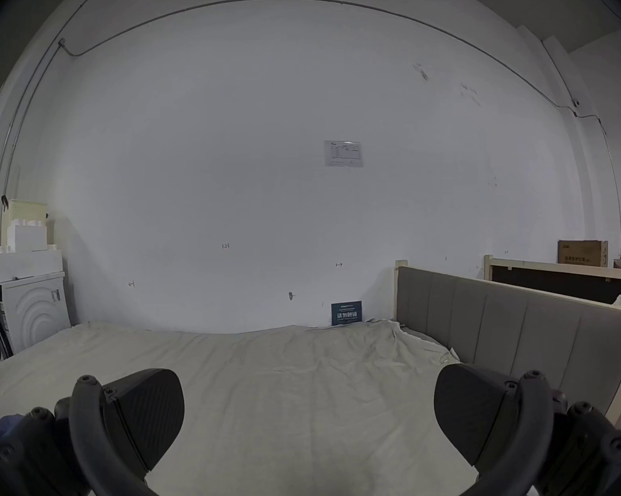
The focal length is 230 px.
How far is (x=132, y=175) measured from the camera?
1069 mm

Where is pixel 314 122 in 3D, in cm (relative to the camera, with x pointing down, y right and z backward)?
(-73.7, 2.1, -119.8)

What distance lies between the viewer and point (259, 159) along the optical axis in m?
1.165

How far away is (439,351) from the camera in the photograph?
670 millimetres

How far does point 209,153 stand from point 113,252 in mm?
857

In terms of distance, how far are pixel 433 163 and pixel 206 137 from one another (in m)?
1.420

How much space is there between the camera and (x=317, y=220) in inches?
47.44

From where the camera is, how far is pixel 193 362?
2.400 feet

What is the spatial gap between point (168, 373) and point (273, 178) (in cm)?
119.0

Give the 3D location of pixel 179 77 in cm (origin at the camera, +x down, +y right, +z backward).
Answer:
(-116.4, -88.2, -108.5)

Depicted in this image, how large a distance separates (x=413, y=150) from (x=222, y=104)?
121.5cm

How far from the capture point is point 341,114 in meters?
1.216

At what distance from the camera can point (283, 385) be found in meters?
0.621

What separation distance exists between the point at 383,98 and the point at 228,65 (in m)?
1.053

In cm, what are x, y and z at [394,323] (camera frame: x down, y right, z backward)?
(37.4, 41.4, -103.2)

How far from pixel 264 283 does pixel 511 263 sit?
1.612 meters

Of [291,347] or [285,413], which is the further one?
[291,347]

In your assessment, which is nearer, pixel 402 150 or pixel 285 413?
pixel 285 413

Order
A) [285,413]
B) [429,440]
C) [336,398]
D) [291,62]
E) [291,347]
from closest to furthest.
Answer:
[429,440]
[285,413]
[336,398]
[291,347]
[291,62]

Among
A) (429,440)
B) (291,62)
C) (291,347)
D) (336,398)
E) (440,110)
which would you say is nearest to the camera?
(429,440)

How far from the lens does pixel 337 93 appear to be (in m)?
1.211

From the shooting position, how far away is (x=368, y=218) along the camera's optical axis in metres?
1.239

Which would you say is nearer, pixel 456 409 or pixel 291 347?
pixel 456 409
